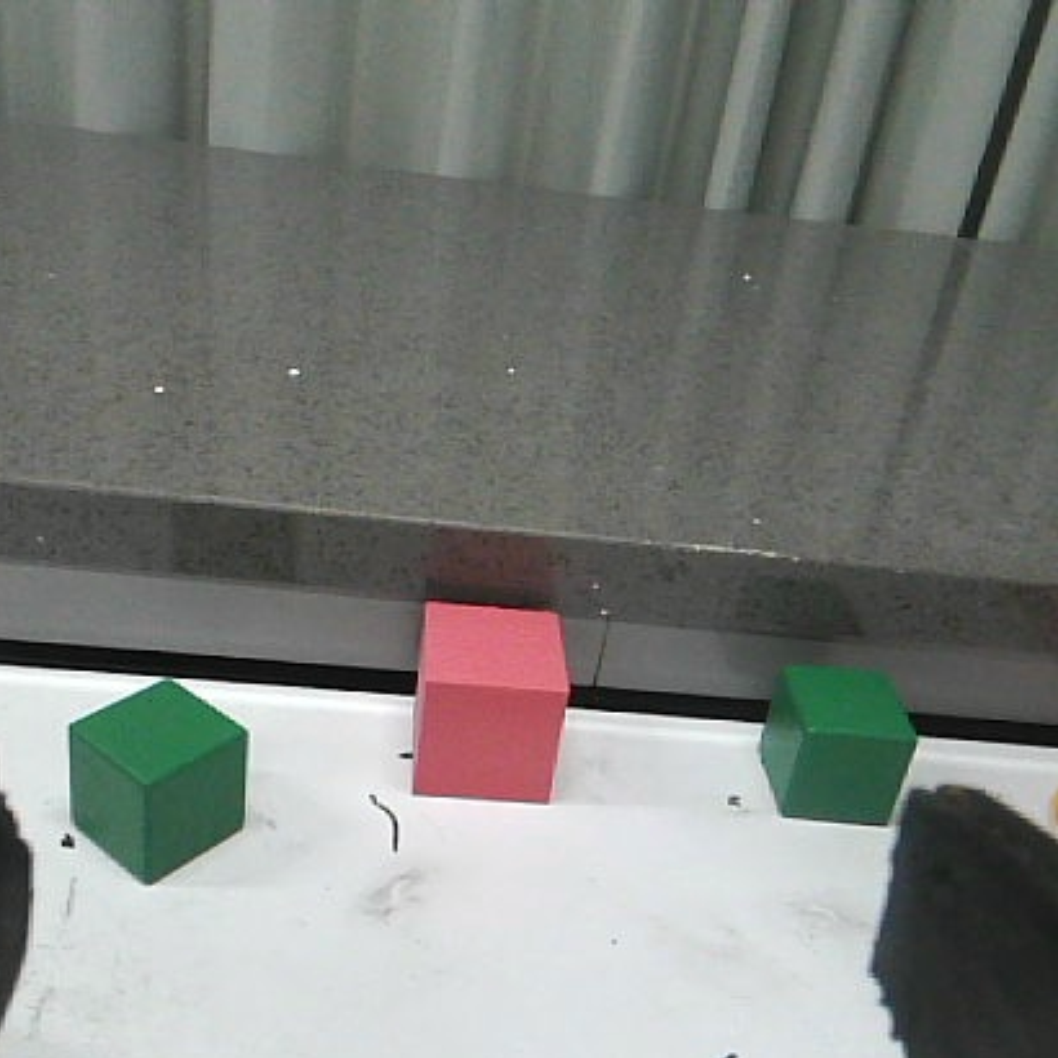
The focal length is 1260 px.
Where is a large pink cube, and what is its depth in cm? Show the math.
Pixel: (491, 703)
Opposite edges: (484, 799), (499, 611)
Size in the image = sqrt((499 - 484)^2 + (799 - 611)^2) = 189 px
Actual size: about 8.1 cm
Distance = focal length * actual size / size in the image = 1260 * 8.1 / 189 = 54.0 cm
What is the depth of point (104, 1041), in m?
0.416
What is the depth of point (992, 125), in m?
1.109
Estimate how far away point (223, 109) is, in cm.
107.1
